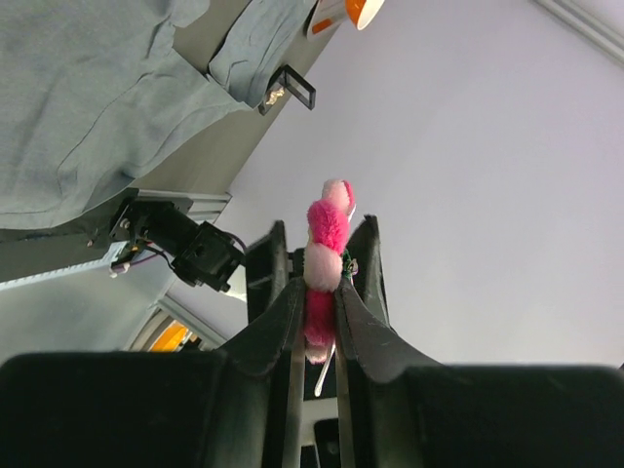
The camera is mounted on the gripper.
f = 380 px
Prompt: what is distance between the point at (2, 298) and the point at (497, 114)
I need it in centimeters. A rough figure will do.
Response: ~88 centimeters.

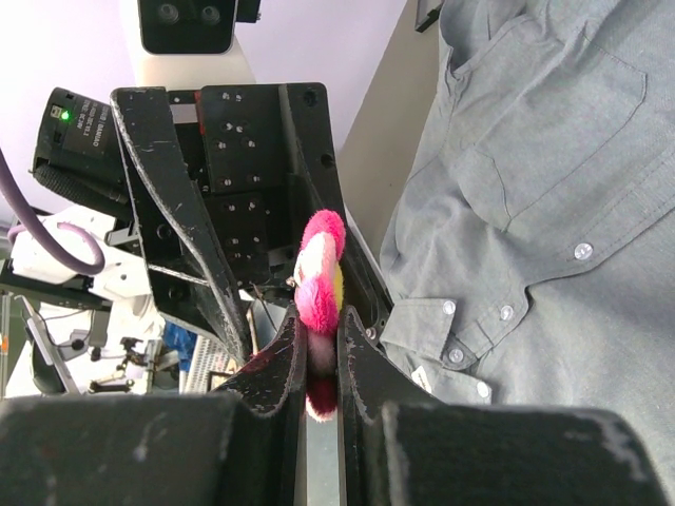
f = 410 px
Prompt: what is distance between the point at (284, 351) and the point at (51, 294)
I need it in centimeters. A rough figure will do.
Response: ~46 centimeters.

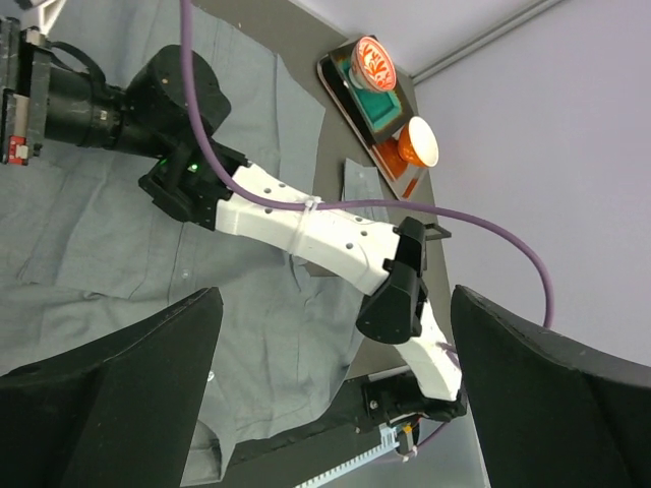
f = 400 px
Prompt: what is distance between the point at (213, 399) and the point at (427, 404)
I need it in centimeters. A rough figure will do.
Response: ~34 centimeters.

